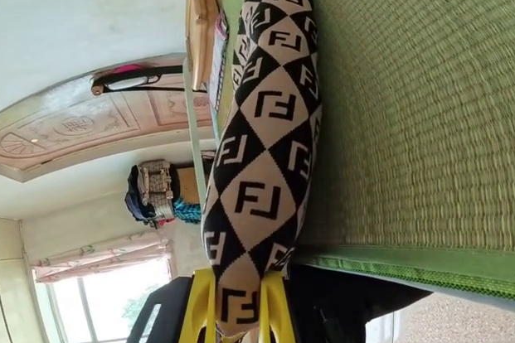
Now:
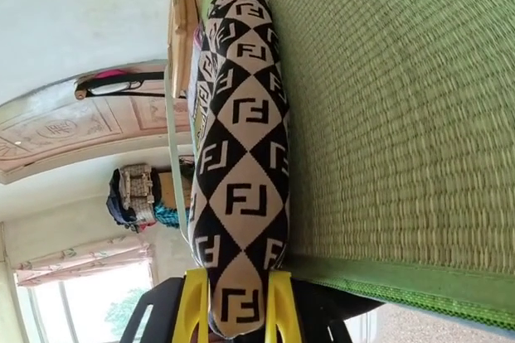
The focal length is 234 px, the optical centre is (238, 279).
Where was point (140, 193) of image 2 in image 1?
[159, 189]
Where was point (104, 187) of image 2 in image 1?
[123, 184]
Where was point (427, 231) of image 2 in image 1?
[509, 217]
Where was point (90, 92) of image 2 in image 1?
[107, 87]
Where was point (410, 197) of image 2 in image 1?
[489, 182]
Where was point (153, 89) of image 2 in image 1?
[172, 83]
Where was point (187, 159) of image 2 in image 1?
[208, 154]
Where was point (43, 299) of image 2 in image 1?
[62, 295]
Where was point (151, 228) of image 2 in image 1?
[170, 224]
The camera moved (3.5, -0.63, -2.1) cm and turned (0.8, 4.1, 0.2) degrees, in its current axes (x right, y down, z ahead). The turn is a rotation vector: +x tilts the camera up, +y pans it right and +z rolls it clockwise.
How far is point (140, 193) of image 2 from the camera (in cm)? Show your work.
Match in image 1: (159, 189)
Lens distortion: too large to triangulate
Estimated depth ≈ 221.2 cm
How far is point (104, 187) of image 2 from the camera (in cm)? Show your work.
Match in image 1: (123, 184)
Lens distortion: too large to triangulate
Estimated depth ≈ 258.8 cm
